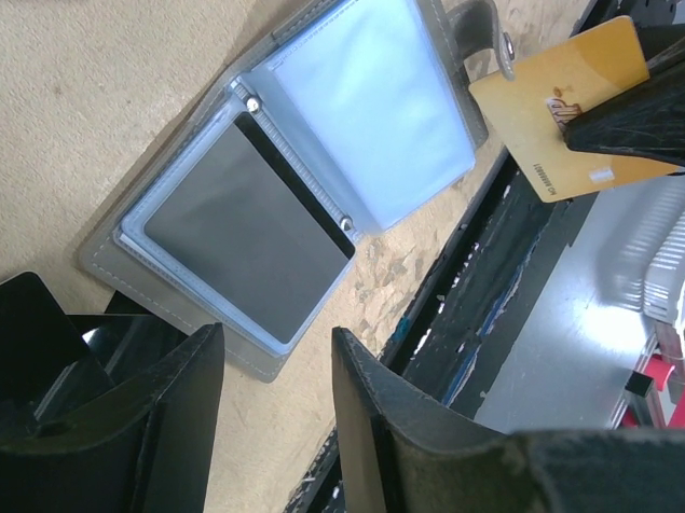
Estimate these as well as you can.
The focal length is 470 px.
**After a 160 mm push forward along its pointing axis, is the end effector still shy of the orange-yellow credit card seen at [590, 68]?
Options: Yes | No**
No

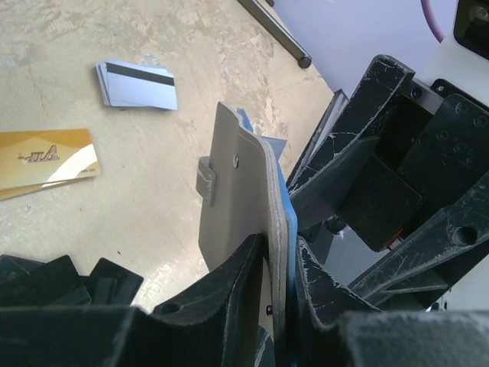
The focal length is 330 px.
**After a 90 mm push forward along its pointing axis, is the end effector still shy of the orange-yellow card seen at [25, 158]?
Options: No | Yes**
Yes

